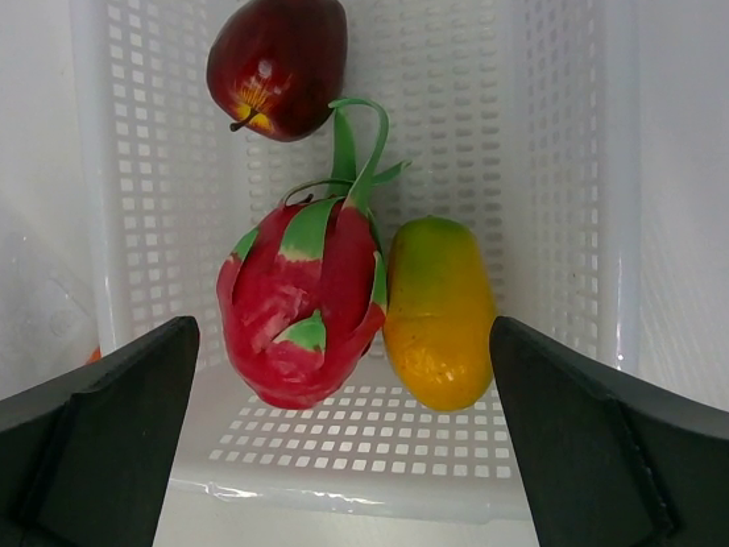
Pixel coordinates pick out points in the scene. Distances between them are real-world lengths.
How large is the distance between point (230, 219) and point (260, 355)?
0.12 meters

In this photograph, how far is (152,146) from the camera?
0.30 metres

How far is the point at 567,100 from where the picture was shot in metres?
0.25

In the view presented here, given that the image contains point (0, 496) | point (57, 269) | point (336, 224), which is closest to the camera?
point (0, 496)

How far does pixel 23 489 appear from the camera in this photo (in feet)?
0.23

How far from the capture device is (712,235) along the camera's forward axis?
0.30m

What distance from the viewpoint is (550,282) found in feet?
0.94

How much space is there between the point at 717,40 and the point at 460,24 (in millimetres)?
143

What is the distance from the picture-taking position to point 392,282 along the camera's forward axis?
28.7 centimetres

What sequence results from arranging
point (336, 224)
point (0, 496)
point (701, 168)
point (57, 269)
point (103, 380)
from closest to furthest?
point (0, 496) → point (103, 380) → point (336, 224) → point (701, 168) → point (57, 269)

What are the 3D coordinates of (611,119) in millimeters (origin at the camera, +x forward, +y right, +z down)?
(215, 103, -64)

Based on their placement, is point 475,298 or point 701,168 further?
point 701,168

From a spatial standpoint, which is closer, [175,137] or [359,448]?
[359,448]

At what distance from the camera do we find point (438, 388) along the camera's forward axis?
0.28 meters

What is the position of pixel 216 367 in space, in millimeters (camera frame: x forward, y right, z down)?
(345, -99, 63)

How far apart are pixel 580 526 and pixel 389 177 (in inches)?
10.09

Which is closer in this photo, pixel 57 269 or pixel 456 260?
pixel 456 260

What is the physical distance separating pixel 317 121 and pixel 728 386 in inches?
11.38

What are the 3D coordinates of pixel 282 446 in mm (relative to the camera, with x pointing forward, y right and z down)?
(291, -46, 97)

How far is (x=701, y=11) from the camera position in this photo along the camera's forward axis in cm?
29.1

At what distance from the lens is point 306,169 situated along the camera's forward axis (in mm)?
345

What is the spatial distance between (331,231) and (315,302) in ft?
0.12

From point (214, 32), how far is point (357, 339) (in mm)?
225
